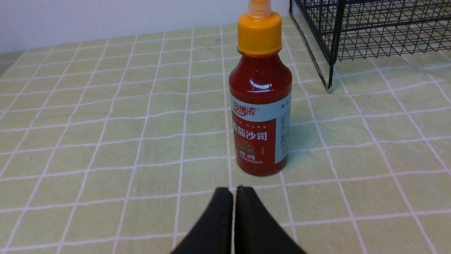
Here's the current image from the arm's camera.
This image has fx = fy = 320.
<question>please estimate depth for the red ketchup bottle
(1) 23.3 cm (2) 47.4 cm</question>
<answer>(1) 23.3 cm</answer>
